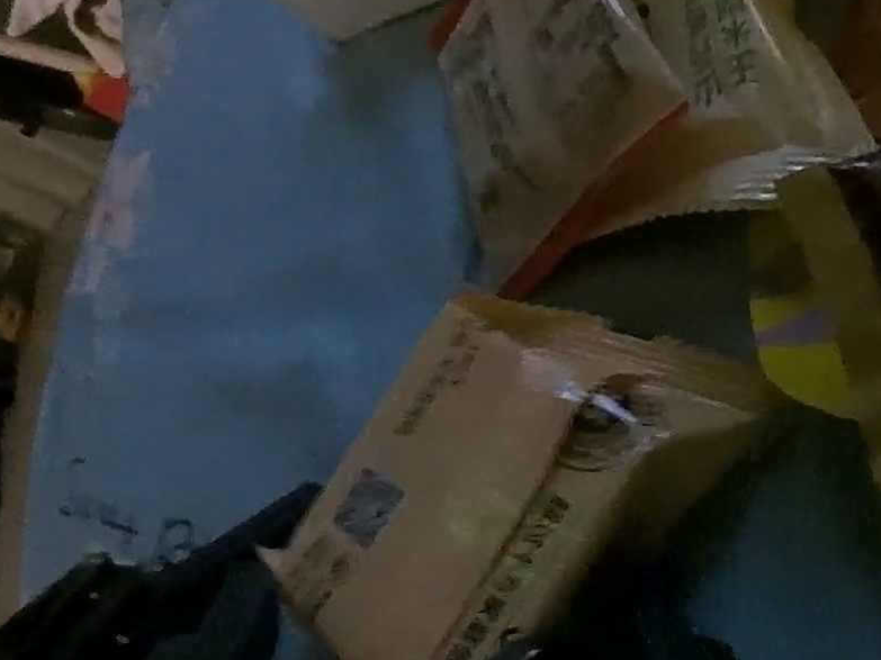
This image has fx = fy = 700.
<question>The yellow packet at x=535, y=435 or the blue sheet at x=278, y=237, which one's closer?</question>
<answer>The yellow packet</answer>
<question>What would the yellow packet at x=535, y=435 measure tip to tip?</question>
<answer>Approx. 7.5 centimetres</answer>
